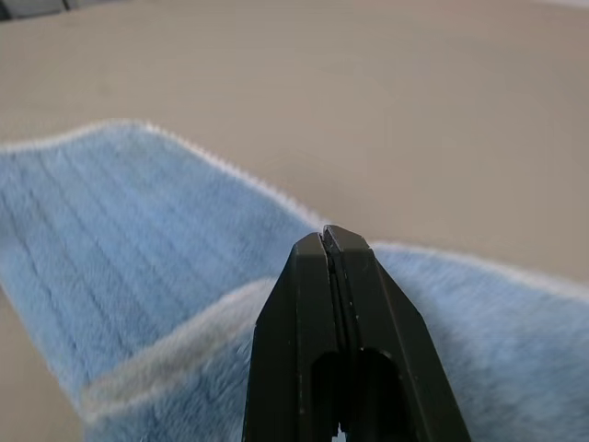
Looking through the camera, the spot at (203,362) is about 96 mm away.
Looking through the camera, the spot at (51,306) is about 129 mm away.
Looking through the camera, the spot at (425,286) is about 109 mm away.
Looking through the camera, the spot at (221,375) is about 92 mm away.
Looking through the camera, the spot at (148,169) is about 197 mm away.
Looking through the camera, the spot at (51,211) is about 173 mm away.
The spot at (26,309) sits 131 mm from the camera.
